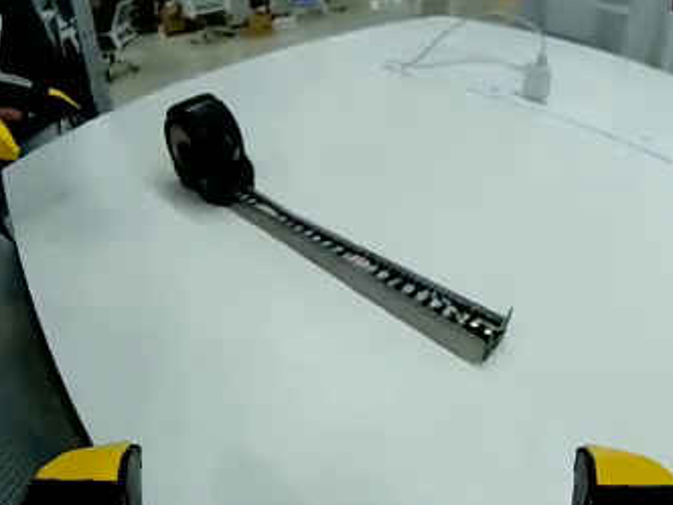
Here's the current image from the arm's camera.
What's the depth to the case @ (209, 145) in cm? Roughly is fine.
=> Around 33 centimetres
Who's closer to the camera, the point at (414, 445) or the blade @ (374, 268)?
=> The point at (414, 445)
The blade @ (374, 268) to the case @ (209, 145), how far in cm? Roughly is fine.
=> Around 17 centimetres
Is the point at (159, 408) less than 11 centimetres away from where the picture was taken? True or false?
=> False
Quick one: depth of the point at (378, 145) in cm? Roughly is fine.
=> Around 39 centimetres
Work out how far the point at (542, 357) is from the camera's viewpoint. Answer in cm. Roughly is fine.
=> Around 21 centimetres
